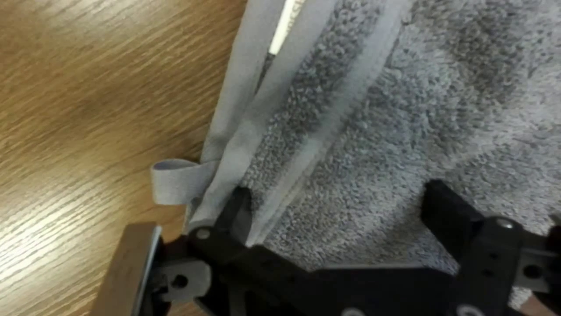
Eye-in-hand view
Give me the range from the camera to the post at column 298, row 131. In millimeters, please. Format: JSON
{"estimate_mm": null}

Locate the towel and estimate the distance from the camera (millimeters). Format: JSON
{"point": [373, 132], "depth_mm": 145}

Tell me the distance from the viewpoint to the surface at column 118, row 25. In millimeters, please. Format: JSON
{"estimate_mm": 138}

